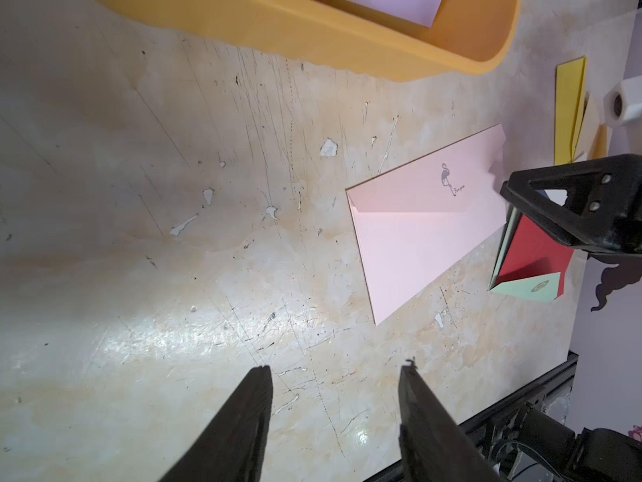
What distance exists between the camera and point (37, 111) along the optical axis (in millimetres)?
105

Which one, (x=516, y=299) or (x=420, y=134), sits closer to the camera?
(x=420, y=134)

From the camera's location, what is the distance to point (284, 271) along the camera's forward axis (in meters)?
0.17

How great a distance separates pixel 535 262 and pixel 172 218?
0.44 metres

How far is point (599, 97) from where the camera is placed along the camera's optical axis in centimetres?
44.6

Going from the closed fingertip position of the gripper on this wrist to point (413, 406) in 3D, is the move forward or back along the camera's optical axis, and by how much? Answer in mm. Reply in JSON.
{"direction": "back", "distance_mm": 19}

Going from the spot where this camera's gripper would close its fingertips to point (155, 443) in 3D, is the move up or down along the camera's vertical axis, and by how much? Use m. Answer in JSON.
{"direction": "down", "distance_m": 0.054}

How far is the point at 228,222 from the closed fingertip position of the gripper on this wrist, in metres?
0.10

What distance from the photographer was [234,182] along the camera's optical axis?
14.8 cm

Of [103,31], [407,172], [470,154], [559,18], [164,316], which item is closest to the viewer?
[103,31]

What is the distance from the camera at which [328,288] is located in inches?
7.65

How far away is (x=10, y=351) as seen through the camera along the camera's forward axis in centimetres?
11.3

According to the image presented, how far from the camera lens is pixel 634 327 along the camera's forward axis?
21.08 inches

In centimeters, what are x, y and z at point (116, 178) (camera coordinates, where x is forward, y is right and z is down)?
(12.2, -9.1, -2.6)

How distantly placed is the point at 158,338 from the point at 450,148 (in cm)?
26.2

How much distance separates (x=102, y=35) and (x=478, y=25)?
0.21 m

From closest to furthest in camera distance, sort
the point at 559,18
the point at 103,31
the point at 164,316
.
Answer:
the point at 103,31 < the point at 164,316 < the point at 559,18

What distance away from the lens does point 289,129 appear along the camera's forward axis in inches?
6.30

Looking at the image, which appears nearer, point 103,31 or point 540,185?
point 103,31

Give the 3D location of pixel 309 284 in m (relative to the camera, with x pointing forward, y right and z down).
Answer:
(0.185, -0.008, 0.028)

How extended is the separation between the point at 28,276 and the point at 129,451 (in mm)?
94

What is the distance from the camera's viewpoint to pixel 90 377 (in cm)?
12.9

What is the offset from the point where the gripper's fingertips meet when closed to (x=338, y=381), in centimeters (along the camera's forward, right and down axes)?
(11.7, 1.1, 5.5)

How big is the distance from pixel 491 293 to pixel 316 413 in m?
0.26

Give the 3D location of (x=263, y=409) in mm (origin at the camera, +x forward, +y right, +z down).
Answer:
(92, -19, 52)

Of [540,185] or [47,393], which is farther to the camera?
[540,185]
